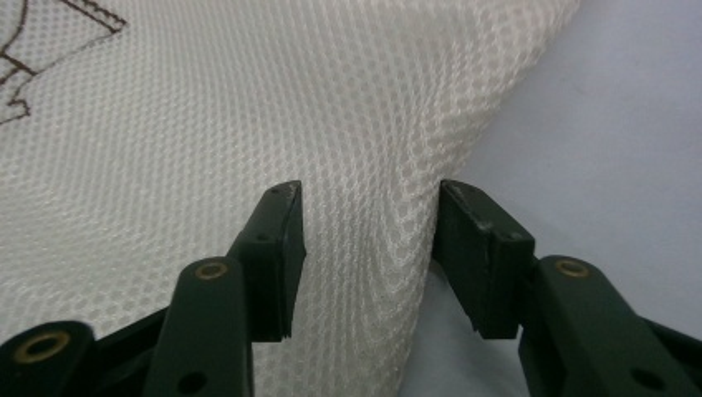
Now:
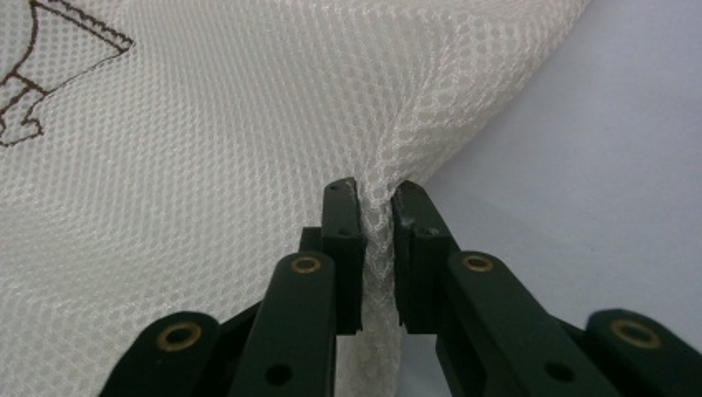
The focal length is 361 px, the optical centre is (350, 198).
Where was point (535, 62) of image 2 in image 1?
out of view
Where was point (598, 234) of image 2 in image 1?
[640, 57]
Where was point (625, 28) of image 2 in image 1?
out of view
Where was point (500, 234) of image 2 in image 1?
[553, 58]
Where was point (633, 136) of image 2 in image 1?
out of view
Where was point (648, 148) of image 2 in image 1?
out of view
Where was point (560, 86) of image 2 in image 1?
out of view
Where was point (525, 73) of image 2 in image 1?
out of view
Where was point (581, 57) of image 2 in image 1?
out of view
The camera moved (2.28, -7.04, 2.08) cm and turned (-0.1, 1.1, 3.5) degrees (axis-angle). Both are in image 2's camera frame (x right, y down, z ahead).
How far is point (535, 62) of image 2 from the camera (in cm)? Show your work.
In image 1: out of view, so can't triangulate
Depth by eye ≈ 10.5 cm
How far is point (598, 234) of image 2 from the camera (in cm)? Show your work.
In image 1: (640, 57)
Lens distortion: small
Corrected for the turn = (640, 57) rotated by (0.1, -1.1, -3.5) degrees = (620, 41)
Shift in y = 41 - 234 = -193 px
Pixels from centre = 41 - 198 = -157 px
Depth = (focal length * move down - pixels from centre * move ahead) / shift = (361 * (-7.04) - (-157) * 2.08) / (-193) = (-2541.44 - (-326.56)) / (-193) = -2214.88 / (-193) = 11.5 cm
